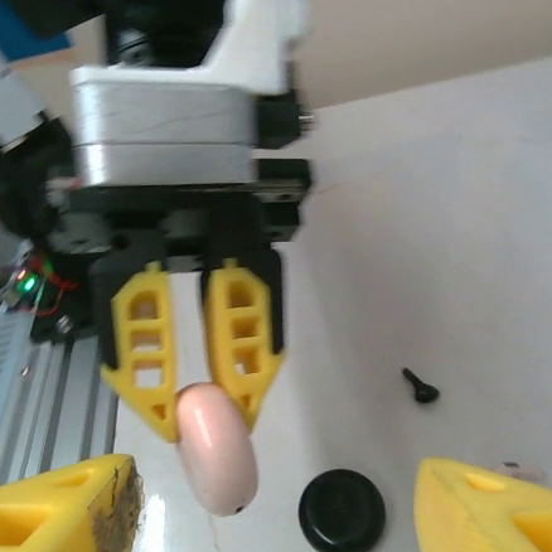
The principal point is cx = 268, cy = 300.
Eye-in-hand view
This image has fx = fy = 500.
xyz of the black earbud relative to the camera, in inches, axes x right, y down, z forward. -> (4.0, 2.3, 12.9)
